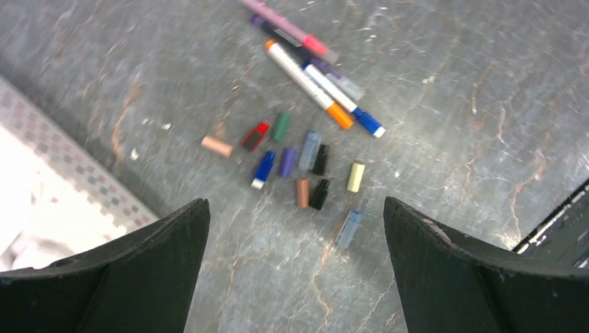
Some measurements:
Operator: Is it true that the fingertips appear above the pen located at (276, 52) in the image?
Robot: no
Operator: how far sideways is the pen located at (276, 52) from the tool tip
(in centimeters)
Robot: left by 2.0 cm
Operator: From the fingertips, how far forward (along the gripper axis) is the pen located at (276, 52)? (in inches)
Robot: ~8.2 in
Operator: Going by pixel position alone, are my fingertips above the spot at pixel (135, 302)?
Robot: yes
